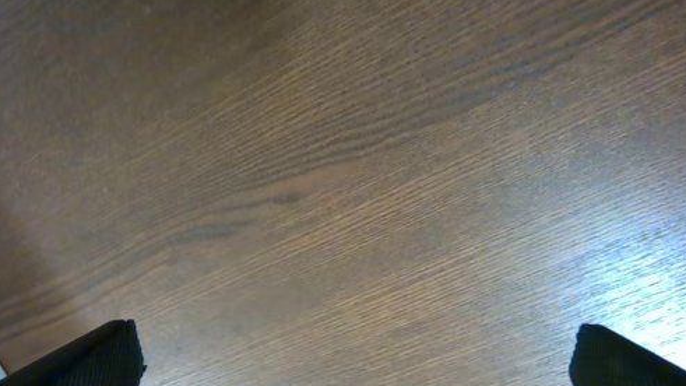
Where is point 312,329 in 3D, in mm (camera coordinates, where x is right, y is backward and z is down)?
(-19, -290, 86)

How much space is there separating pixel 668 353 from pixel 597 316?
0.043m

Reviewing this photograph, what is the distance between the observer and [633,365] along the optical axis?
74 mm

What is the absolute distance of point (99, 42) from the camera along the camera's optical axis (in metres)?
0.278

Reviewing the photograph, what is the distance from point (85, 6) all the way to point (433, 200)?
241mm

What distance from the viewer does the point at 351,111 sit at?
0.844 feet

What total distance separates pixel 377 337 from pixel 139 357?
203mm

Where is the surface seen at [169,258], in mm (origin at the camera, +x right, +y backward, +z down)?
(-113, -299, 42)

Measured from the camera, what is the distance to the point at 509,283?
0.853 ft

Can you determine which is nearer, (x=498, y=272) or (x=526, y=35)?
(x=526, y=35)

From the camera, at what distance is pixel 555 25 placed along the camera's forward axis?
0.228 meters

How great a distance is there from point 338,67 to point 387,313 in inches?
5.87

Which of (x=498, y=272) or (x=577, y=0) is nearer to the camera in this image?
(x=577, y=0)

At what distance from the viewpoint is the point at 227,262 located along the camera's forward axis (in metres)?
0.292

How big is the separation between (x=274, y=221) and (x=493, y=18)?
0.169 meters

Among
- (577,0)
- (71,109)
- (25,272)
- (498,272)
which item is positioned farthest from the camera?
(25,272)

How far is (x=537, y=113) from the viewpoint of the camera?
9.39 inches

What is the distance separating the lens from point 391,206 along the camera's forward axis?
264 millimetres

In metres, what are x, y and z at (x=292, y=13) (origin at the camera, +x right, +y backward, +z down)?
(-0.028, -0.252, -0.101)

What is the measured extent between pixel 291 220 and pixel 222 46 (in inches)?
4.33

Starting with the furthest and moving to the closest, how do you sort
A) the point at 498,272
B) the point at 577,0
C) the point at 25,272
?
the point at 25,272, the point at 498,272, the point at 577,0

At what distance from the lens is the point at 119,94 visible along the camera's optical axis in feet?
0.927

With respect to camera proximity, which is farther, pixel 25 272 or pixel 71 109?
pixel 25 272
